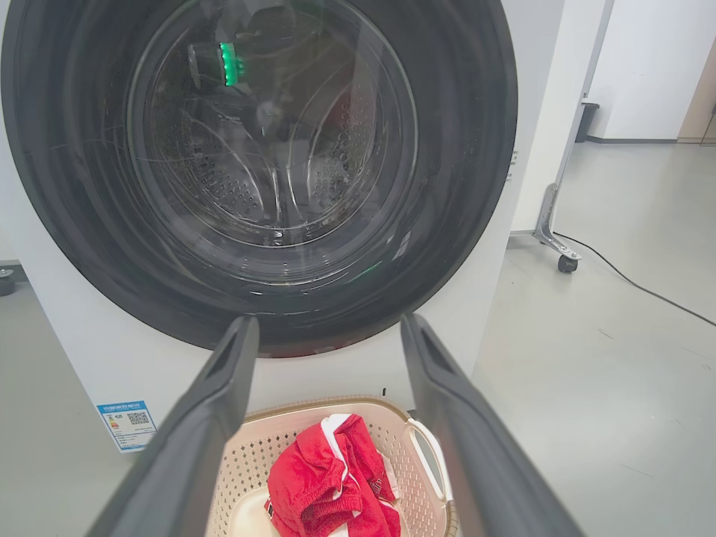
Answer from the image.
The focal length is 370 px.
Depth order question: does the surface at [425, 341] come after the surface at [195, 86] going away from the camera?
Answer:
nope
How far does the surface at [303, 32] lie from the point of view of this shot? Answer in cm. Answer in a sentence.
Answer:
The surface at [303, 32] has a depth from the camera of 36.2 cm.
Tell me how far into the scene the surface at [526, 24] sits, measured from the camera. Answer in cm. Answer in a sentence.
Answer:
The distance from the camera to the surface at [526, 24] comes out to 38.2 cm.
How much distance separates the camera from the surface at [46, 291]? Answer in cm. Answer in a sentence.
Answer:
Seen from the camera, the surface at [46, 291] lies at a depth of 39.6 cm.
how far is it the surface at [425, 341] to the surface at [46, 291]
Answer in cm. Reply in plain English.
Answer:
Straight-line distance, the surface at [425, 341] to the surface at [46, 291]: 49.8 cm.
